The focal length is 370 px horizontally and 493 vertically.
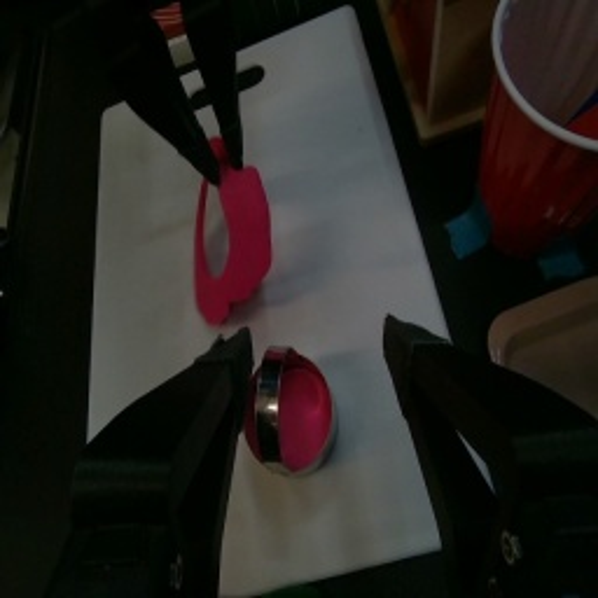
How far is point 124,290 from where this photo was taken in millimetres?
310

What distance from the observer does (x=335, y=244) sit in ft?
0.90

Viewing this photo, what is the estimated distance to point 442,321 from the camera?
0.24 m

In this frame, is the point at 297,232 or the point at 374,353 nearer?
the point at 374,353

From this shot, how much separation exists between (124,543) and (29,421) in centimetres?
29.3

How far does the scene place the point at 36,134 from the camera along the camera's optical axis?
410 millimetres

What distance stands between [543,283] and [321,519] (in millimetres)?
179

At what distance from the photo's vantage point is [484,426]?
79mm

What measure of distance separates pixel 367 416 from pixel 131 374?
0.593 ft

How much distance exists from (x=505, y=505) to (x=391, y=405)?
0.16m

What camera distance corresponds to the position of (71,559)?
0.07 meters

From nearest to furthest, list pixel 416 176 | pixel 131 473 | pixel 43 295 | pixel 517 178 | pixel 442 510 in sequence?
pixel 131 473 < pixel 442 510 < pixel 517 178 < pixel 416 176 < pixel 43 295

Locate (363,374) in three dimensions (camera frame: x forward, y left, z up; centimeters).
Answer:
(24.1, -4.4, -3.7)

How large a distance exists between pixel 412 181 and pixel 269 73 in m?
0.16

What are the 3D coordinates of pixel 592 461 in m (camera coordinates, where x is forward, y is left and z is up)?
(0.070, -0.057, -0.023)

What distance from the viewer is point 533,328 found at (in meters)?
0.21

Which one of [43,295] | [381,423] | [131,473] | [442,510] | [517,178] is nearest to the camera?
[131,473]

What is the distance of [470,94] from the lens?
0.26 m

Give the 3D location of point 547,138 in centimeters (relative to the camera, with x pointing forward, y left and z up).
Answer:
(15.5, -10.7, 5.2)

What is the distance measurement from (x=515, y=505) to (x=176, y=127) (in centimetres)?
20.5

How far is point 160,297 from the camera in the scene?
0.30 meters

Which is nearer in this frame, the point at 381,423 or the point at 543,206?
the point at 543,206

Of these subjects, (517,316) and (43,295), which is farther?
(43,295)
